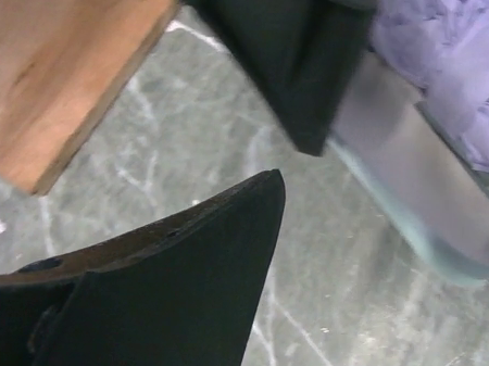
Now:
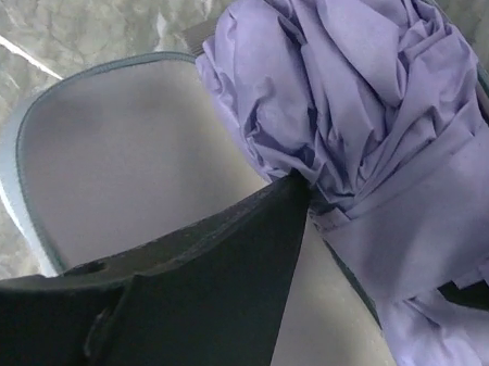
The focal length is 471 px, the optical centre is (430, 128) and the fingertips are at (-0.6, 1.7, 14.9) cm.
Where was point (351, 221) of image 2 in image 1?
[437, 74]
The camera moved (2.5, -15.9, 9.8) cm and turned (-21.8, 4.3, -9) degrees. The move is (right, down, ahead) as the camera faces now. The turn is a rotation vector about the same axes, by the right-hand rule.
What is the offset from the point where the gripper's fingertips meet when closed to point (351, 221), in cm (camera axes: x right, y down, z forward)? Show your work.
Match in image 1: (437, 74)
Lens distortion: small
Without the rotation = (437, 74) rotated by (21.8, -4.3, 9) degrees = (425, -126)
Shift in y = -126 - 221 = -347 px
Pixels from centre = -126 - 128 = -254 px
Depth = (focal length * move down - pixels from centre * move ahead) / shift = (471 * (-15.9) - (-254) * 9.8) / (-347) = (-7488.9 - (-2489.2)) / (-347) = -4999.7 / (-347) = 14.4 cm
Right of the camera = (x - centre x) * depth / focal length = (351 - 430) * 14.4 / 471 = -2.4 cm
Down from the camera = (y - centre y) * depth / focal length = (221 - 128) * 14.4 / 471 = 2.8 cm
Offset = (right, down, depth) - fingertips = (-2.4, 2.8, 14.4) - (-0.6, 1.7, 14.9) = (-1.8, 1.1, -0.5) cm
Between the fingers? yes
